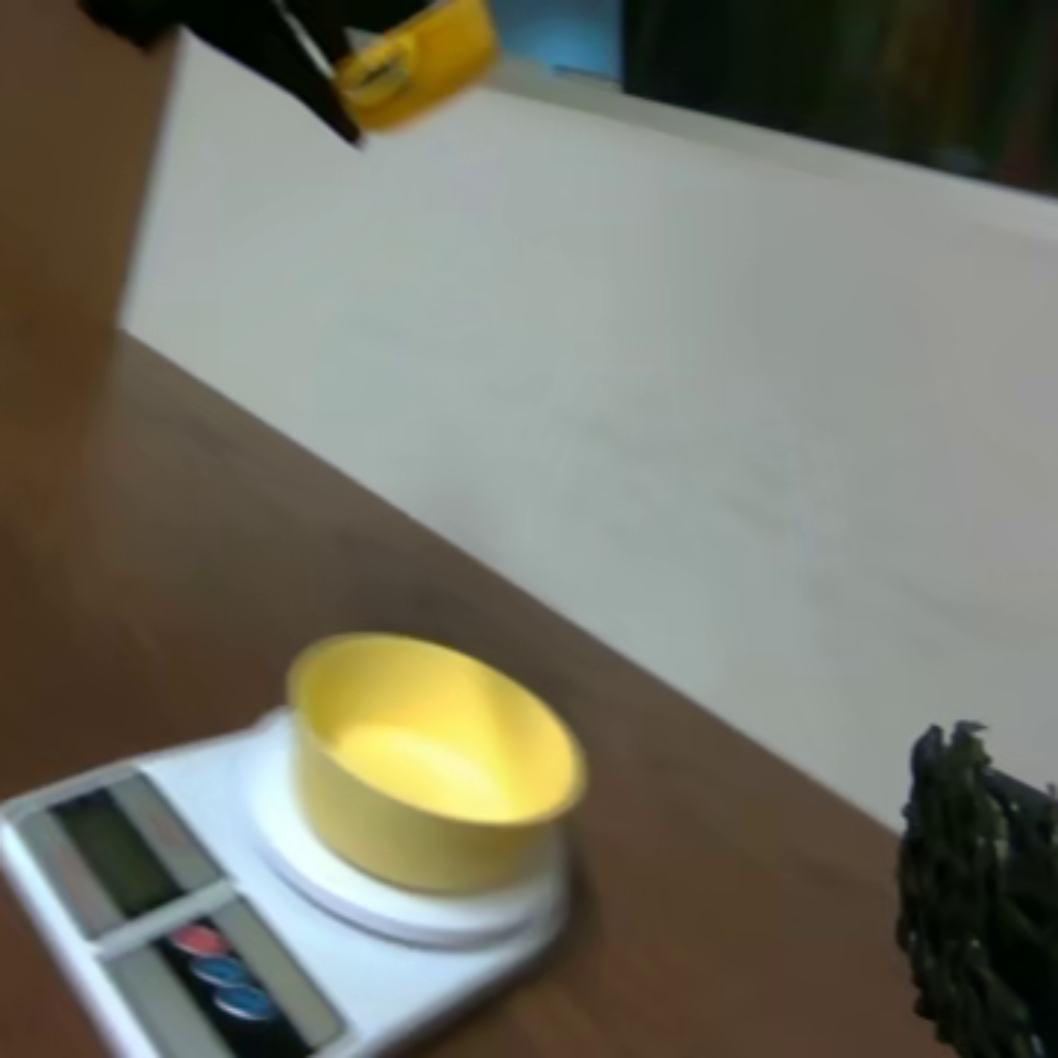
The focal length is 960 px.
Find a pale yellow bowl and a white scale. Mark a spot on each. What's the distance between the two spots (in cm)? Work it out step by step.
Pale yellow bowl: at (439, 753), depth ~ 42.0 cm
White scale: at (242, 953), depth ~ 32.2 cm
Gap across the image ~ 8.4 cm
Depth gap = 42.0 - 32.2 = 9.8 cm
Total distance = sqrt(gap across the image**2 + depth gap**2) = sqrt(8.4**2 + 9.8**2) = 12.9 cm
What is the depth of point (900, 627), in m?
0.589
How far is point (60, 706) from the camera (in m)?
0.448
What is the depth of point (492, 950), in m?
0.346
